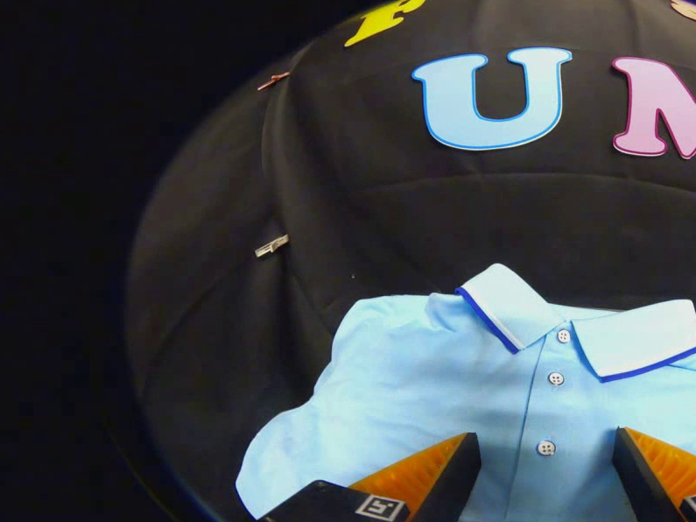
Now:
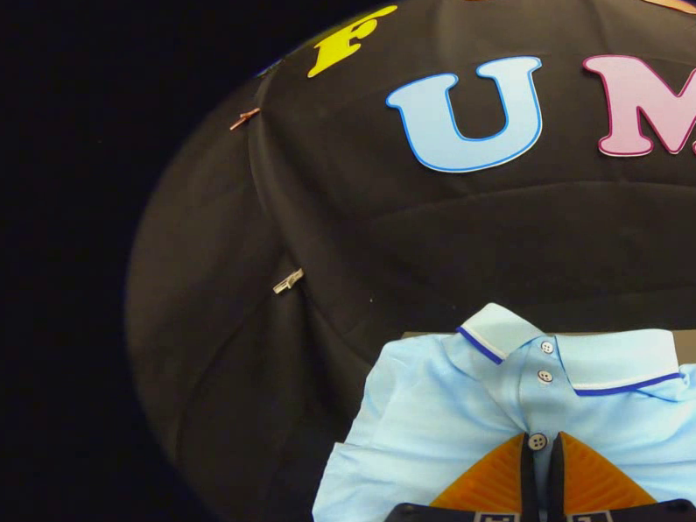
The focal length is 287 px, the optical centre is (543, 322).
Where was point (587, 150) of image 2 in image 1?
[601, 144]
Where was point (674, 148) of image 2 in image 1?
[687, 153]
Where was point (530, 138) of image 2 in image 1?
[546, 125]
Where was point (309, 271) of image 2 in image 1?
[295, 238]
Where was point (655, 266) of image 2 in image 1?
[650, 269]
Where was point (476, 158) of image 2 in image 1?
[489, 137]
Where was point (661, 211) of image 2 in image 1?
[664, 214]
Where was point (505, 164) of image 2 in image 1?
[517, 147]
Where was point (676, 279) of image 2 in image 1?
[669, 285]
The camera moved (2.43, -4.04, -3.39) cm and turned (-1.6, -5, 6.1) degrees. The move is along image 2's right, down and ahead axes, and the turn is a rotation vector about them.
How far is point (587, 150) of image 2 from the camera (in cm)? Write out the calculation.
In image 1: (601, 144)
Lens distortion: too large to triangulate
Depth ≈ 49.1 cm
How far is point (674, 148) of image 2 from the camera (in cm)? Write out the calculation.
In image 1: (687, 153)
Lens distortion: too large to triangulate
Depth ≈ 46.1 cm
